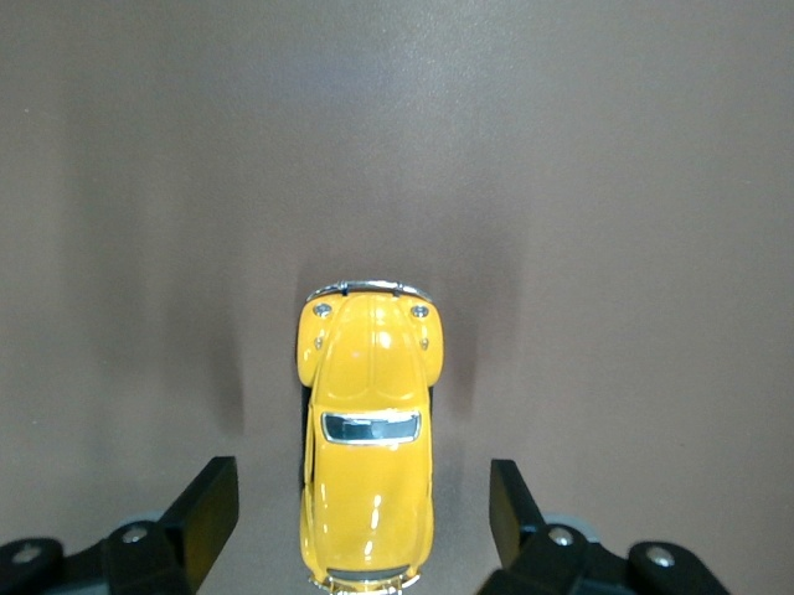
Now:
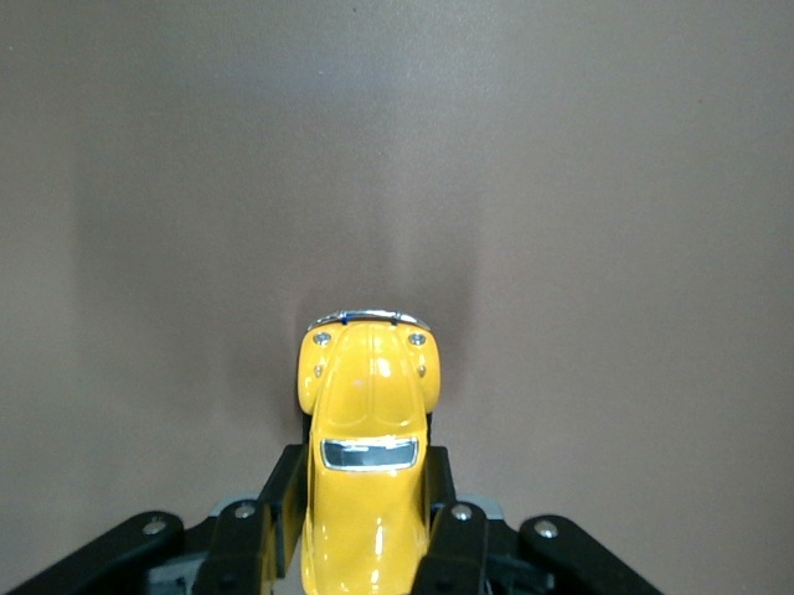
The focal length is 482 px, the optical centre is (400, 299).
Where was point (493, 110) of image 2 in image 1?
[482, 470]
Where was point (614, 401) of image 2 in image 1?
out of view
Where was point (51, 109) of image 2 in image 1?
[75, 482]
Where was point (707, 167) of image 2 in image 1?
[677, 508]
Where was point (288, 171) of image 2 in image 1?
[291, 528]
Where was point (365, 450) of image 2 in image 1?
moved
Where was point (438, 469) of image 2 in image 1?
on the gripper
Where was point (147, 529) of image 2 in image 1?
on the gripper
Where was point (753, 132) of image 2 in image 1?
[722, 476]
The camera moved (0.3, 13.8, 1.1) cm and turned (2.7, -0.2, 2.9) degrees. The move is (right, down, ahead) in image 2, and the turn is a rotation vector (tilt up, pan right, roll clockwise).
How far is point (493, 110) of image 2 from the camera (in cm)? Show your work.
Match in image 1: (482, 470)
Lens distortion: small
With the camera's turn undone = (482, 470) rotated by (-2.7, 0.2, -2.9) degrees = (495, 492)
Shift in y = 492 - 110 = 382 px
Pixels from centre = 492 - 299 = 193 px
Depth = (focal length * move down - pixels from centre * move ahead) / shift = (482 * 13.8 - 193 * 1.1) / 382 = (6651.6 - 212.3) / 382 = 6439.3 / 382 = 16.9 cm
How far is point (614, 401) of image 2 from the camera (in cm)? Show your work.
Match in image 1: out of view, so can't triangulate
Depth ≈ 18.2 cm
